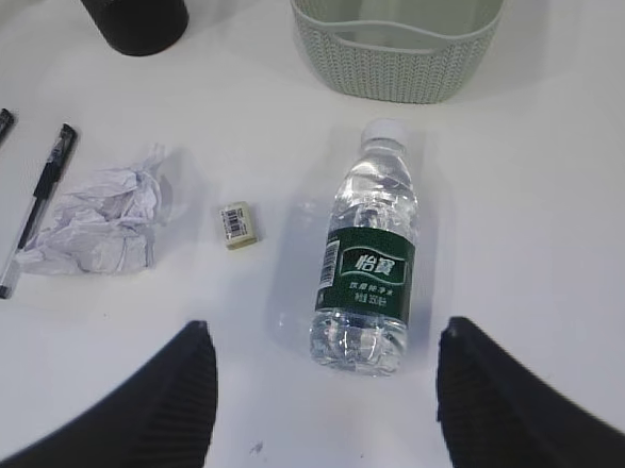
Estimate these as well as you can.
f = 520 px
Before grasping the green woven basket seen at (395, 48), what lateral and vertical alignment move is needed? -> right 2.2 inches, up 1.4 inches
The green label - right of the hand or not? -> yes
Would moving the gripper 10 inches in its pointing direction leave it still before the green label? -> no
